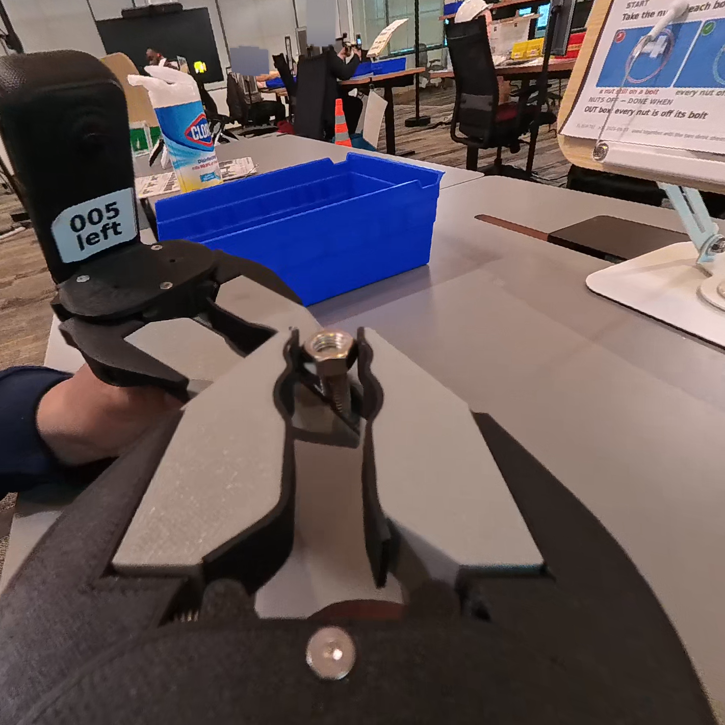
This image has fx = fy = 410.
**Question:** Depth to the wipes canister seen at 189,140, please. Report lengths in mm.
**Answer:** roughly 697 millimeters

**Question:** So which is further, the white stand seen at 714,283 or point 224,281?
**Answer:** the white stand seen at 714,283

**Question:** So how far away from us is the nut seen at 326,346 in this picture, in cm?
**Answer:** roughly 13.3 centimeters

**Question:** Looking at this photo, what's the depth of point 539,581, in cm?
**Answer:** roughly 6.4 centimeters

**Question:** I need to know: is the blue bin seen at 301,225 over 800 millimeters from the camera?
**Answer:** no

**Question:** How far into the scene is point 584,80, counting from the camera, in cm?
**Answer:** roughly 36.7 centimeters

